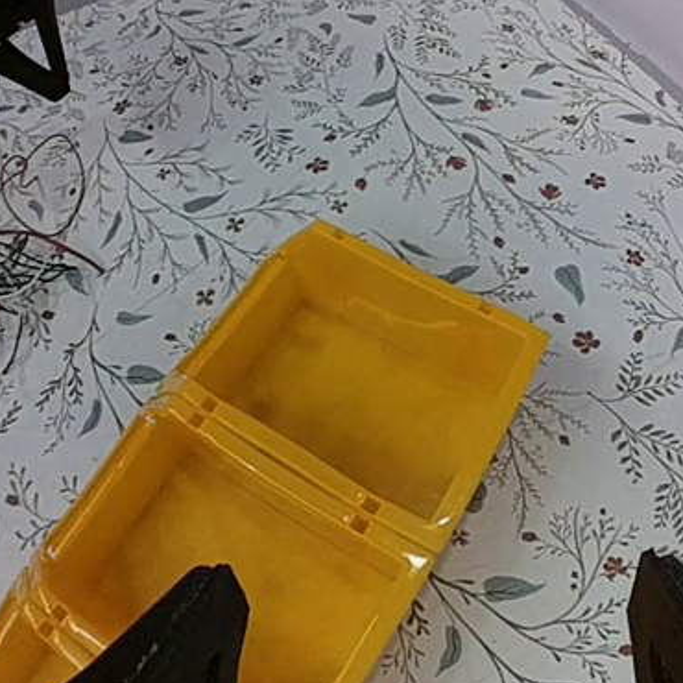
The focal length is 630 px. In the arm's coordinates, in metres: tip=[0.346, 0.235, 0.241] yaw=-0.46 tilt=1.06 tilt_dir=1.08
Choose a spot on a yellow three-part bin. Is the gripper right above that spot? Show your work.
Yellow three-part bin: pixel (277, 486)
Where the gripper would land: (411, 643)
Gap right in the picture ≈ -0.058 m
Gap up in the picture ≈ 0.063 m
Picture right, in the arm's axes = (cos(yaw), sin(yaw)) = (cos(-0.46), sin(-0.46)) = (0.896, -0.444)
Picture up, in the arm's axes = (-sin(yaw), cos(yaw)) = (0.444, 0.896)
Move = gap right × picture right + gap up × picture up = -0.058 × (0.896, -0.444) + 0.063 × (0.444, 0.896) = (-0.024, 0.082) m
Target = tip + move = (0.346, 0.235) + (-0.024, 0.082) = (0.322, 0.317) m
Length of the move = √((-0.024)² + 0.082²) = 0.085 m
Lined up (within 0.02 m)? 0.085 ≥ 0.02, so no
